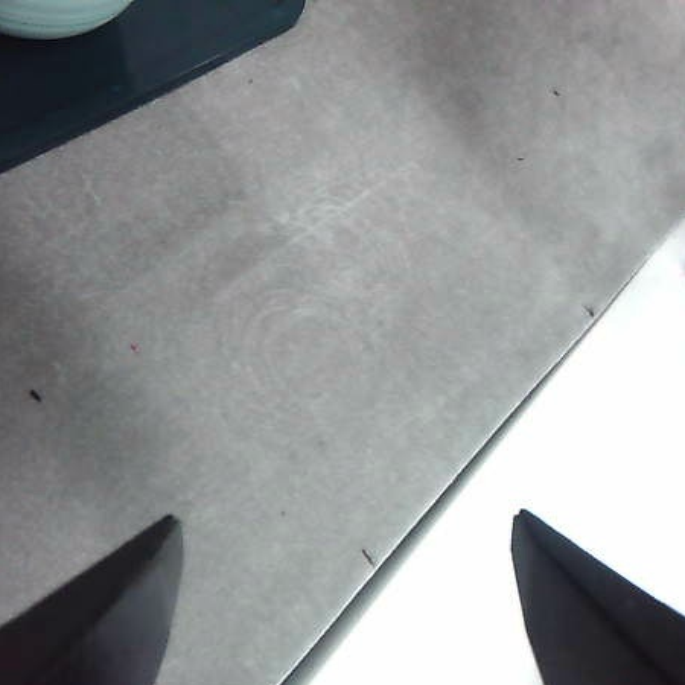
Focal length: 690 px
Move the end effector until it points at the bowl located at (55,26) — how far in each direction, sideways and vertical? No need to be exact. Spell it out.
five inches left, four inches up
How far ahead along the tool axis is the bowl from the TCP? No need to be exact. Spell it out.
nine inches
